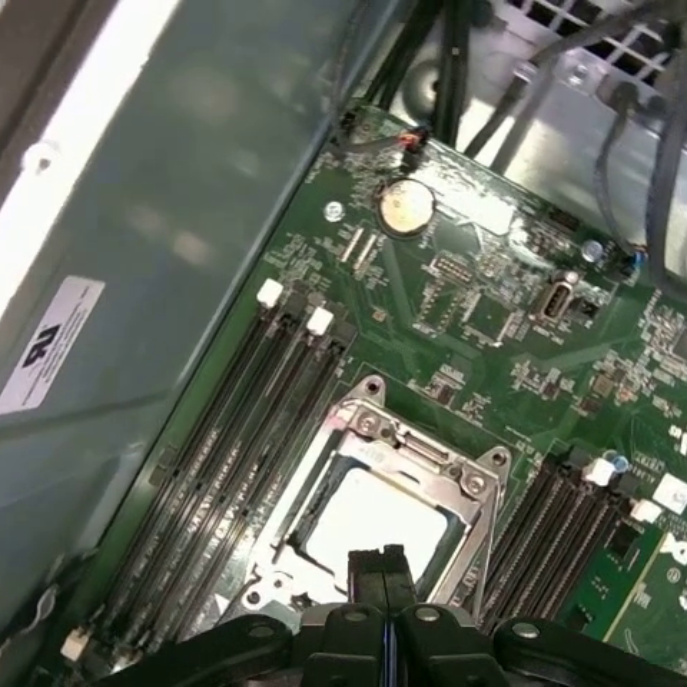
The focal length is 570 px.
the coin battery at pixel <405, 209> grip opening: 2.1 centimeters.
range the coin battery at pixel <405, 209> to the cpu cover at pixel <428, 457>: 9.4 centimeters.
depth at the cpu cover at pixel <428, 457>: 21.4 centimeters.
